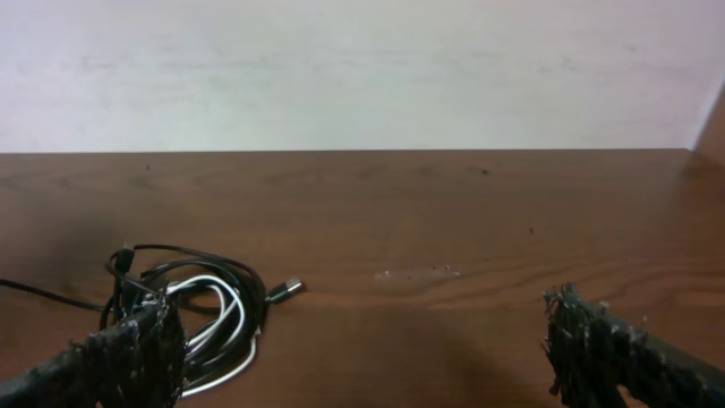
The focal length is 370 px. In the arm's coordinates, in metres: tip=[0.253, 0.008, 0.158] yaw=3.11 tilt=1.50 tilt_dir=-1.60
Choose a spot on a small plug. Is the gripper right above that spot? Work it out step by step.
Small plug: pixel (283, 292)
Where the gripper would land: below the picture
Error right in the picture ≈ -0.073 m
Error up in the picture ≈ 0.180 m
Picture right, in the arm's axes = (cos(yaw), sin(yaw)) = (cos(3.11), sin(3.11)) = (-1.000, 0.032)
Picture up, in the arm's axes = (-sin(yaw), cos(yaw)) = (-0.032, -1.000)
Move = error right × picture right + error up × picture up = -0.073 × (-1.000, 0.032) + 0.180 × (-0.032, -1.000) = (0.067, -0.182) m
Goal = tip + move = (0.253, 0.008) + (0.067, -0.182) = (0.320, -0.174) m
Distance to move = √(0.067² + (-0.182)²) = 0.194 m
Lined up (within 0.02 m)? 0.194 ≥ 0.02, so no
